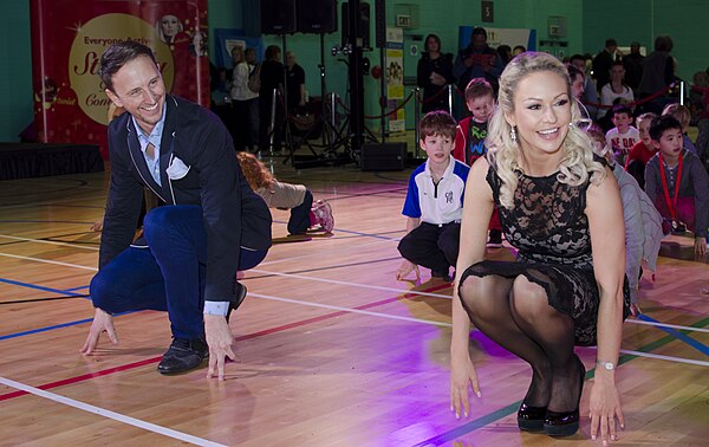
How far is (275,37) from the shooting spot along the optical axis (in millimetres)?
16391

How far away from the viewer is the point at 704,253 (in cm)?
551

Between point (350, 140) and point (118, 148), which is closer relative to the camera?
point (118, 148)

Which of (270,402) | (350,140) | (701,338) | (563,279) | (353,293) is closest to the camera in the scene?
(563,279)

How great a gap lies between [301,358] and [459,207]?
1634mm

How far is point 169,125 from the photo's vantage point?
3.31 meters

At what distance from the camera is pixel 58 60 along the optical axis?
39.3 feet

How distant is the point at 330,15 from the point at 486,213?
9.50 meters

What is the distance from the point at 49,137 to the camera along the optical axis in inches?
475

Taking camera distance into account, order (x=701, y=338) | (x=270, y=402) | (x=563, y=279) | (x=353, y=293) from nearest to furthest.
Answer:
(x=563, y=279) → (x=270, y=402) → (x=701, y=338) → (x=353, y=293)

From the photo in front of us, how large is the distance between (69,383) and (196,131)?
3.05 feet

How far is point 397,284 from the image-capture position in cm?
498

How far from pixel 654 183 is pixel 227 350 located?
363cm

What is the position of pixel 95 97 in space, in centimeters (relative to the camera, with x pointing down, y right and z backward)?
(-151, -310, -1230)

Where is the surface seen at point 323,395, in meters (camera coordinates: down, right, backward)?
(0.53, -0.10, -3.17)

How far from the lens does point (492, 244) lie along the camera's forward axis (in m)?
6.10

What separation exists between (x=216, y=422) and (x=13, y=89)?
11504 millimetres

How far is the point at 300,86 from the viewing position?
47.2 ft

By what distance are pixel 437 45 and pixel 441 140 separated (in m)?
8.46

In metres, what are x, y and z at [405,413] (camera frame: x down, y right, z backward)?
(0.54, 0.15, -2.95)

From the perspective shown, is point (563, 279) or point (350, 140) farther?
point (350, 140)

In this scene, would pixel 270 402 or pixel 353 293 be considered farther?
pixel 353 293

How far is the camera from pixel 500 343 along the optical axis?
2.75 meters
